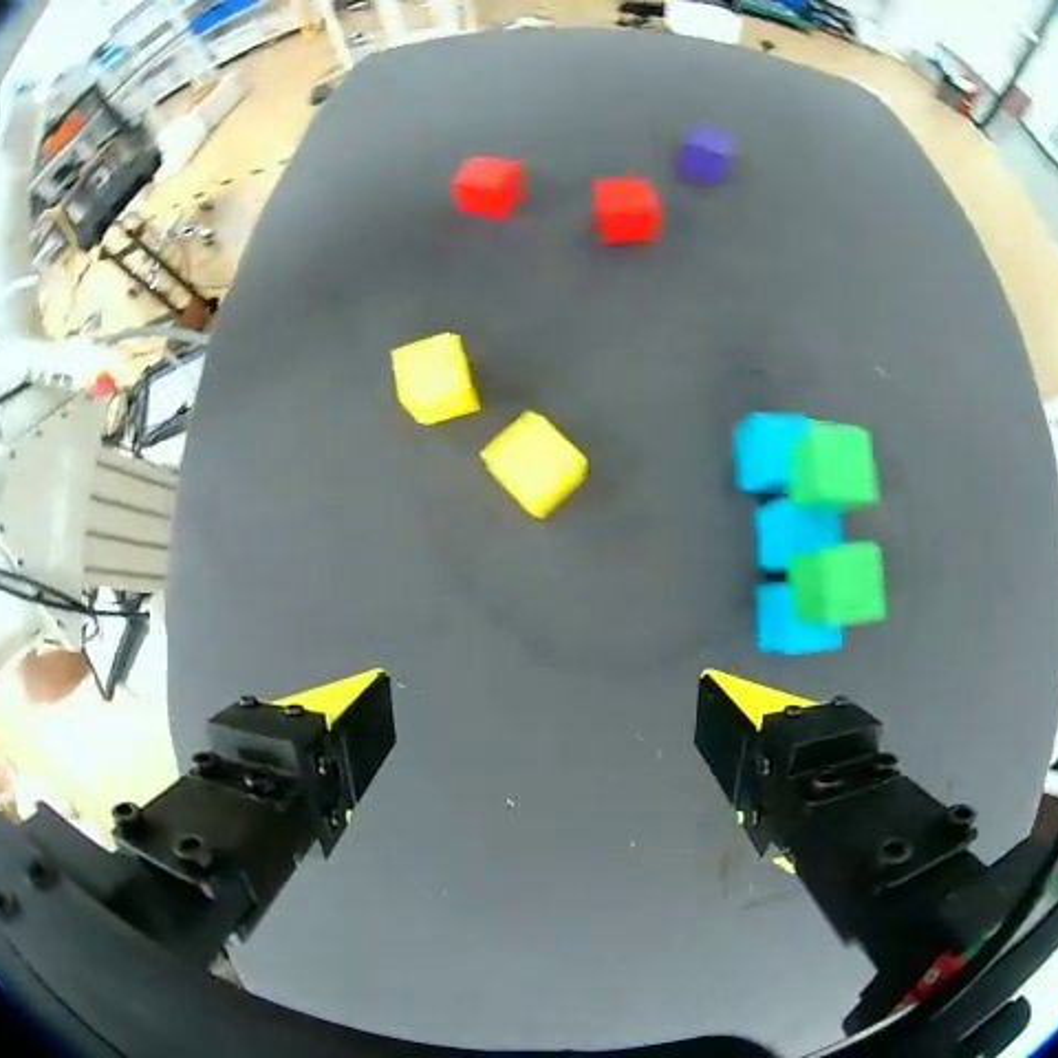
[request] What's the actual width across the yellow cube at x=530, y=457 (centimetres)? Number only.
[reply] 3.8
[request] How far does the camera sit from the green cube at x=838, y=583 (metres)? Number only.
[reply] 0.153
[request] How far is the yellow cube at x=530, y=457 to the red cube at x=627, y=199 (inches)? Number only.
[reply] 6.6
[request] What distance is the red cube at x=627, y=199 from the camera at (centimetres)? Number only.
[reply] 22.1
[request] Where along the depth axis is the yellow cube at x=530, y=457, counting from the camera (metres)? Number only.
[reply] 0.192
